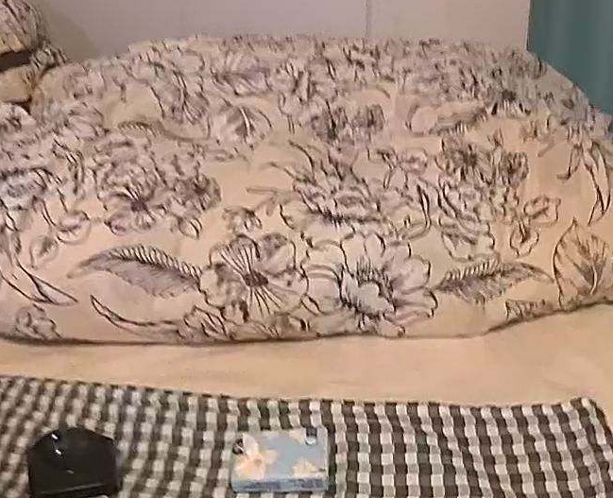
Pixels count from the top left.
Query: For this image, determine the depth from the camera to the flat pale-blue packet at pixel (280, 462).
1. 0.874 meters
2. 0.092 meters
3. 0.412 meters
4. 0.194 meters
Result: 3.
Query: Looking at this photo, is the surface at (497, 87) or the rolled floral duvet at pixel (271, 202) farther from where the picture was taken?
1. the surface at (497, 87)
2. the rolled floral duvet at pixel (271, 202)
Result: 1.
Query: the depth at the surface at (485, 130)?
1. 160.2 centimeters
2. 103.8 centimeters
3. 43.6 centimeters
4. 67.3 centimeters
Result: 4.
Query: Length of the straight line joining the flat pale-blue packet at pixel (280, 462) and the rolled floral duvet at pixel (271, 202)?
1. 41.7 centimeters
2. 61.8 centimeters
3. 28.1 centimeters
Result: 3.
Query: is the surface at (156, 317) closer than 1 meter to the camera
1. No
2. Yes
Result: 2.
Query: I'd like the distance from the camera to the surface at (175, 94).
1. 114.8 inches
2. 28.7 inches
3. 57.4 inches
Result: 2.
